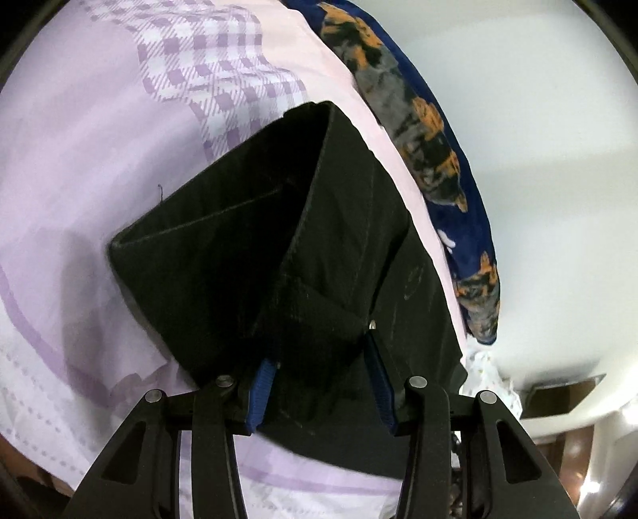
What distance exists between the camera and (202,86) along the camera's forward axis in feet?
0.355

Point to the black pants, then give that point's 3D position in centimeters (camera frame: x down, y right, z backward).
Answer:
[223, 255], at (-0.7, -4.5, -10.7)

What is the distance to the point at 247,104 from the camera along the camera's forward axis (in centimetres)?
13.1

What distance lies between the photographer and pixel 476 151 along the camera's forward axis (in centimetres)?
43.3

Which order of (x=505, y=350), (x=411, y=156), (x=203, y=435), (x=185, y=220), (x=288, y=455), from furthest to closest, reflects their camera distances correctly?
(x=505, y=350)
(x=411, y=156)
(x=288, y=455)
(x=185, y=220)
(x=203, y=435)

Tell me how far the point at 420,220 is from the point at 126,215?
42.4cm

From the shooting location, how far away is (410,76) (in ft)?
0.933

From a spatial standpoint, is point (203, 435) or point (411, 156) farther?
point (411, 156)

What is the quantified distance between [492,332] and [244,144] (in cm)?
87.7

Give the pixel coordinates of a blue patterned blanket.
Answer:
(451, 167)

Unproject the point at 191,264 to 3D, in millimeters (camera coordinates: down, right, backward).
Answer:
(-3, -55, -94)

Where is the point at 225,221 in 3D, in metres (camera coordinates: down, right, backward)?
(-0.023, -0.045, -0.109)

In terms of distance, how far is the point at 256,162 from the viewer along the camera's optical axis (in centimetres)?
13.0

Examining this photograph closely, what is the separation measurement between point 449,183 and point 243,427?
0.464 m

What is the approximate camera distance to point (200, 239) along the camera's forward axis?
98 millimetres

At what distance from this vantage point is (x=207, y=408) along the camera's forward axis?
6.0 centimetres

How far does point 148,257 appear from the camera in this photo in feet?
0.256

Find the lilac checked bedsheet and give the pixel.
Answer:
(99,119)

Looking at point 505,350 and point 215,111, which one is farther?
point 505,350

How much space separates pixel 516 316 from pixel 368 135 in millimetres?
899
